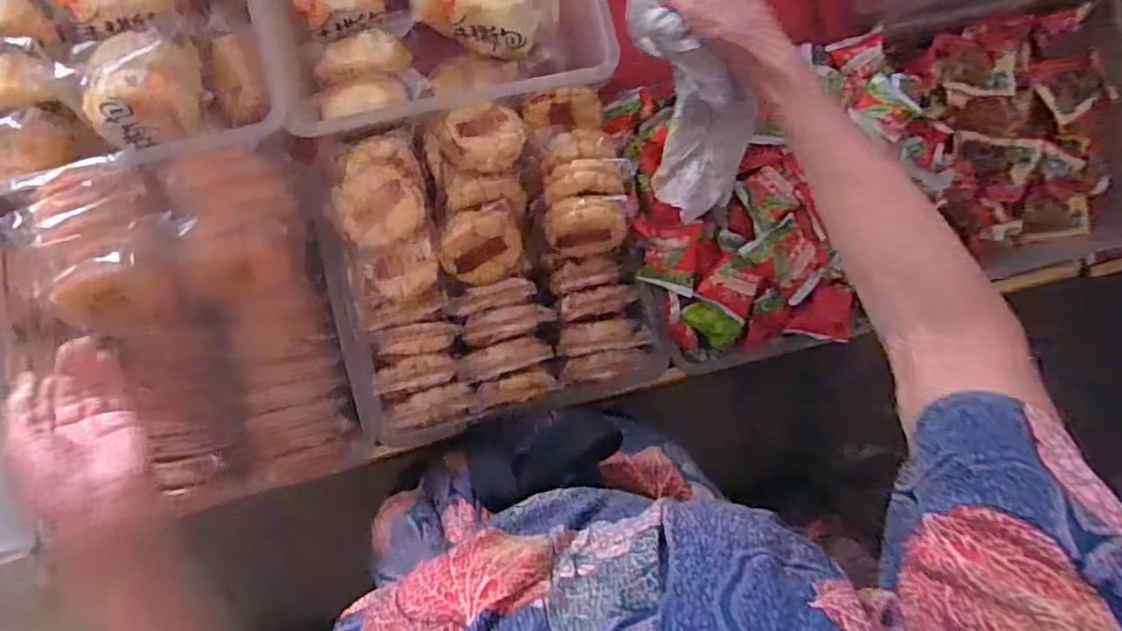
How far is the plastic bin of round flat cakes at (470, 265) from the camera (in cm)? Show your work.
Endpoints: (456, 107), (532, 403)
True span ≈ 28.5 cm
Span in pixels = sqrt((532 - 456)^2 + (403 - 107)^2) = 306 px
Focal length ≈ 640 px
Depth = focal length * true span / span in pixels = 640 * 28.5 / 306 = 59.6 cm
